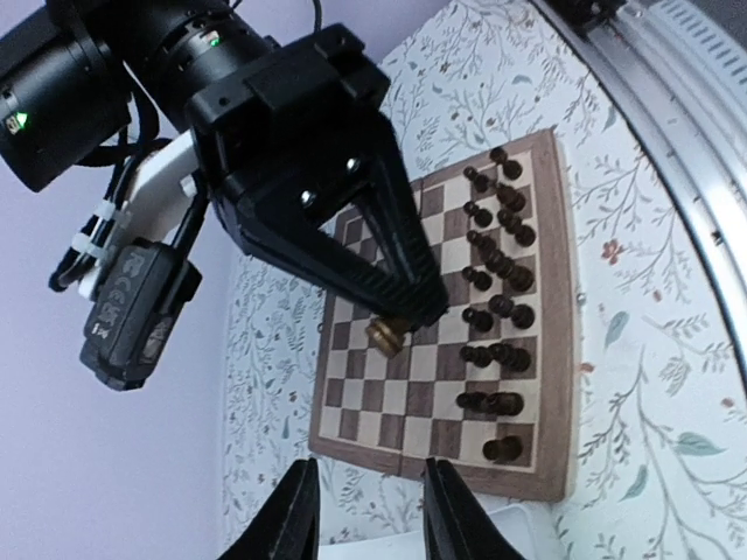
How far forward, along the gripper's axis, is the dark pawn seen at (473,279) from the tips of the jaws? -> 21.0 centimeters in the pointing direction.
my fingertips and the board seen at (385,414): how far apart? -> The gap is 25.7 centimeters.
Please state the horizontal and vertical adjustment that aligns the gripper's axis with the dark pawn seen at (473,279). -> Shift 7.9 centimeters right and 4.6 centimeters down.
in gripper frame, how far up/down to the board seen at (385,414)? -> Go 17.2 centimeters down.
